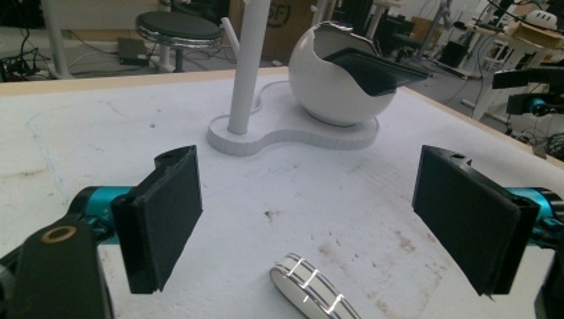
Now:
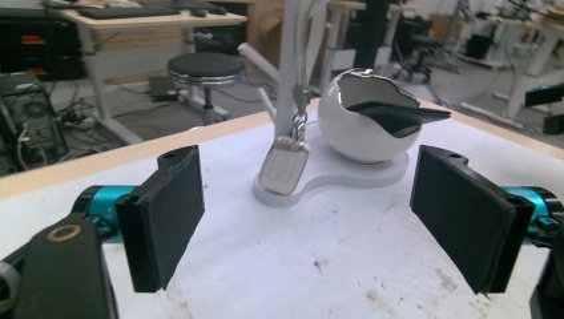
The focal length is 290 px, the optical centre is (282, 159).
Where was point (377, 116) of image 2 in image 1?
[352, 67]
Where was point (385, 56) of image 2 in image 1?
hidden
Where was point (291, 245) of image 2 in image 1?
[242, 193]
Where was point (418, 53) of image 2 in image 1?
[397, 53]
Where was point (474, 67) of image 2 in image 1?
[447, 73]
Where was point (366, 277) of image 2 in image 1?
[321, 231]
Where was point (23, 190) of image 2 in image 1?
out of view
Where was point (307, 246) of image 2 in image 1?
[260, 196]
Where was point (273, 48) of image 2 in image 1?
hidden
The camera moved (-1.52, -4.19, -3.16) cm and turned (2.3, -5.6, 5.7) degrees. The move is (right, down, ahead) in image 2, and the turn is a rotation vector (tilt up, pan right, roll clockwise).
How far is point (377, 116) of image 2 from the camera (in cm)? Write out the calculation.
Same point in image 1: (352, 67)
Lens distortion: small
With the camera's turn undone = (352, 67) rotated by (-2.3, 5.6, -5.7) degrees = (373, 69)
Shift in y = 69 − 116 = -47 px
Pixels from centre = 69 − 159 = -90 px
Depth = (focal length × move down − pixels from centre × move ahead) ÷ shift = (290 × (-4.19) − (-90) × (-3.16)) ÷ (-47) = (-1215.1 − 284.4) ÷ (-47) = -1499.5 ÷ (-47) = 31.9 cm
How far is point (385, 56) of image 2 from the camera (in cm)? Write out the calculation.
Same point in image 1: hidden, so can't triangulate
Depth by eye ≈ 269.3 cm
